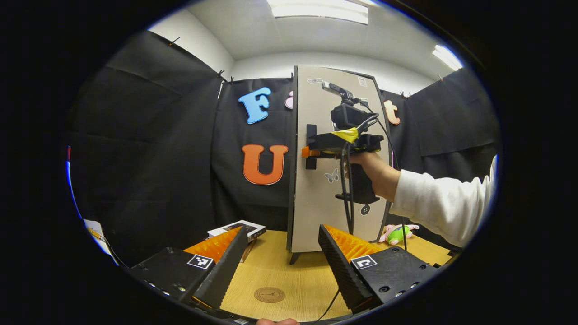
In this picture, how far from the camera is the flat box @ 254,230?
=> Around 590 mm.
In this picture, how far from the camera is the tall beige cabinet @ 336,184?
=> Around 446 mm.
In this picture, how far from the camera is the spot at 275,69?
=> Around 1226 mm.
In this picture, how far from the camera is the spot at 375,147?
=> Around 250 mm.
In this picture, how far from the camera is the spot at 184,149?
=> Around 704 mm.
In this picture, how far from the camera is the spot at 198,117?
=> Around 786 mm.
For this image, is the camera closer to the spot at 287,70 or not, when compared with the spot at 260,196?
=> No.
